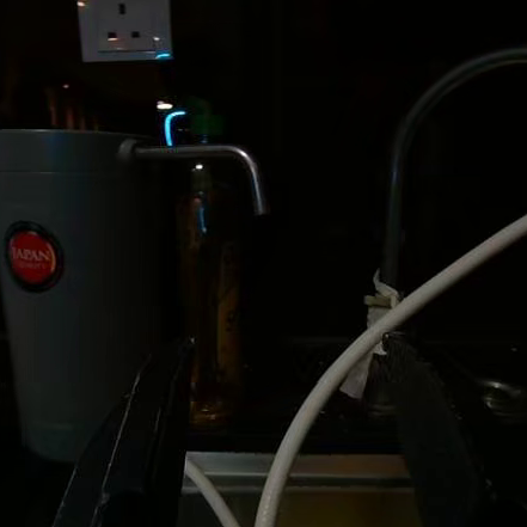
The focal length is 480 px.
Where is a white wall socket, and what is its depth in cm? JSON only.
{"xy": [123, 25], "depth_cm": 42.7}
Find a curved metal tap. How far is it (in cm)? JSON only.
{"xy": [495, 60], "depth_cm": 33.8}
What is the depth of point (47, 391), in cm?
34.6
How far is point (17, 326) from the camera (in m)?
0.34
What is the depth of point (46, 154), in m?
0.31
